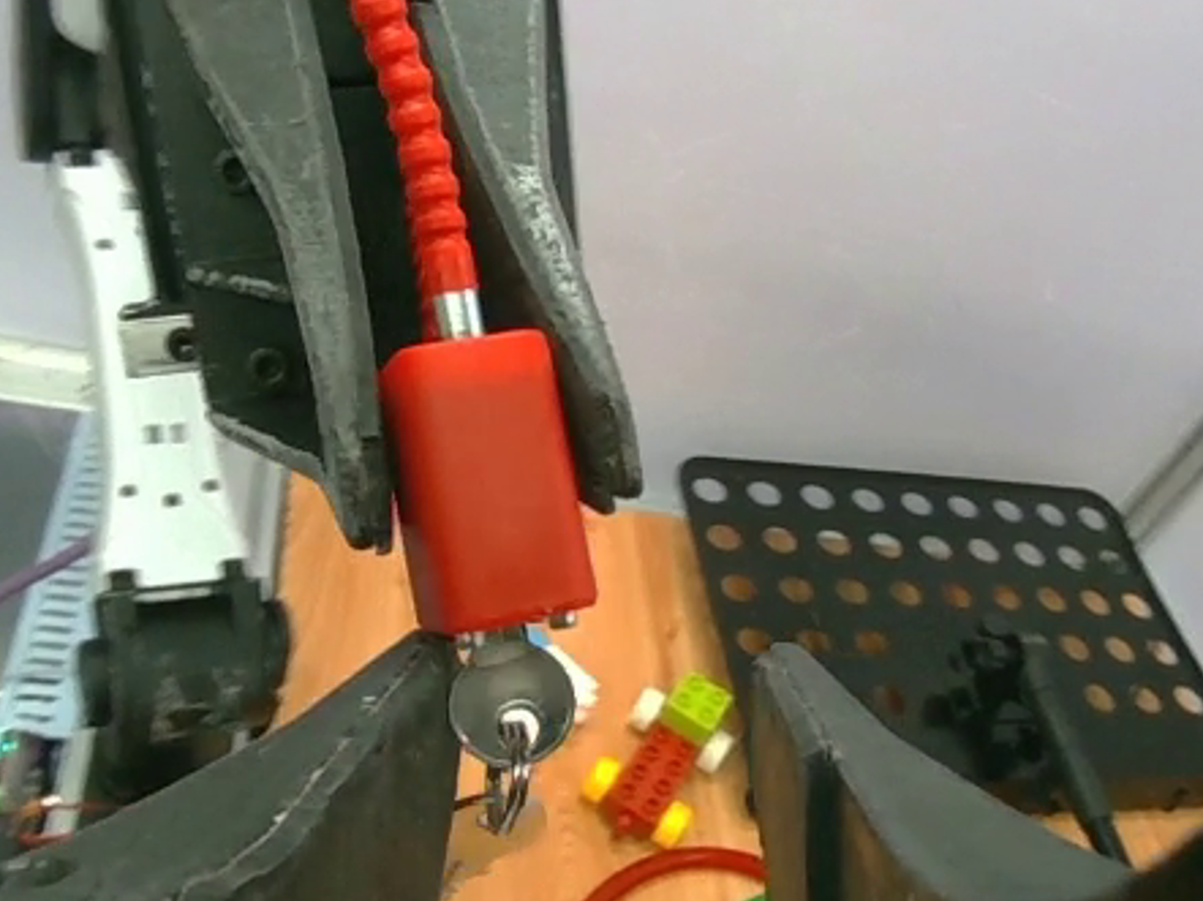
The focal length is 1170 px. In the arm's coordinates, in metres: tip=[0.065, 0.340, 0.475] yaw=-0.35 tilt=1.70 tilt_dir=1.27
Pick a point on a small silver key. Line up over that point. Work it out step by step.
Small silver key: pixel (504, 695)
Going straight down, the gripper lands: below the picture
Offset right in the picture ≈ -0.013 m
Offset up in the picture ≈ -0.016 m, ignoring height (the point only appears above the landing spot because of the viewpoint)
Picture right, in the arm's axes = (cos(yaw), sin(yaw)) = (cos(-0.35), sin(-0.35)) = (0.939, -0.343)
Picture up, in the arm's axes = (-sin(yaw), cos(yaw)) = (0.343, 0.939)
Move = offset right * picture right + offset up * picture up = -0.013 * (0.939, -0.343) + (-0.016) * (0.343, 0.939) = (-0.018, -0.011) m
Target = tip + move = (0.065, 0.340) + (-0.018, -0.011) = (0.047, 0.329) m
Length of the move = sqrt((-0.018)^2 + (-0.011)^2) = 0.021 m
Lined up before the move (within 0.02 m)? 0.021 >= 0.02, so no
